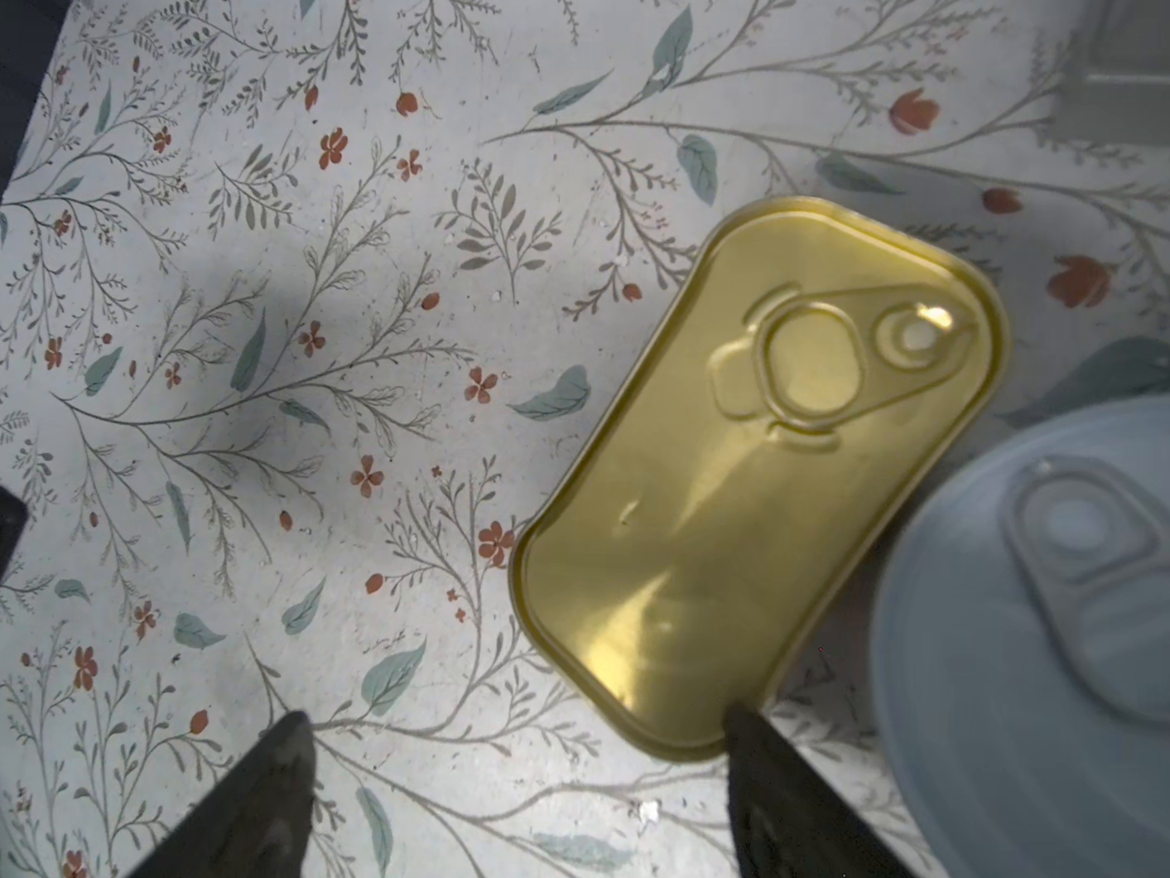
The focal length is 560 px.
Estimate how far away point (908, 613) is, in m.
0.08
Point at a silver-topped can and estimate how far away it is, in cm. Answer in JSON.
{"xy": [1100, 657], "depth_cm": 7.4}
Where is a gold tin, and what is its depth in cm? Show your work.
Position in the image: (756, 475)
Opposite edges: (580, 689), (908, 236)
Size in the image = √((908 - 580)² + (689 - 236)²) = 559 px
Real size ≈ 10.0 cm
Distance from the camera = focal length · real size / size in the image = 560 · 10.0 / 559 = 10.0 cm
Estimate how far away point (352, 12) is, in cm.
24.7
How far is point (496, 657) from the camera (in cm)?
17.4
